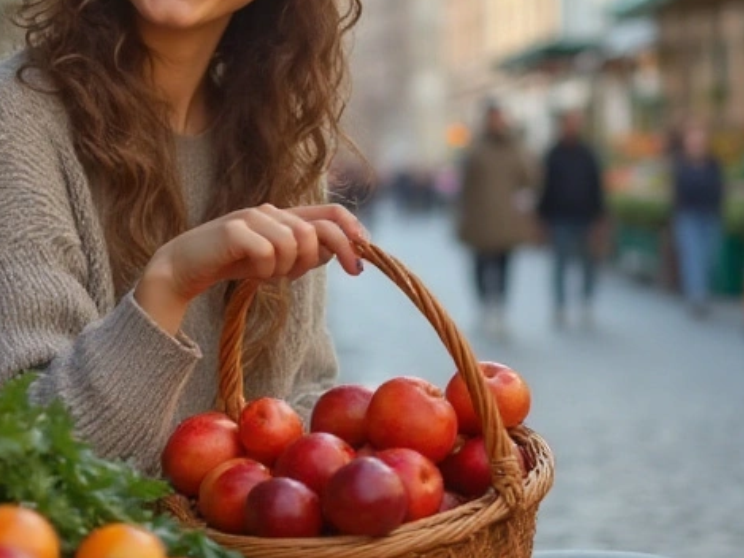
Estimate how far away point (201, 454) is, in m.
2.510
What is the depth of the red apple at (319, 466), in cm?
233.4
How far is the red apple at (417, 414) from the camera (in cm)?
244.3
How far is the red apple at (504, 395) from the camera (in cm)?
260.0
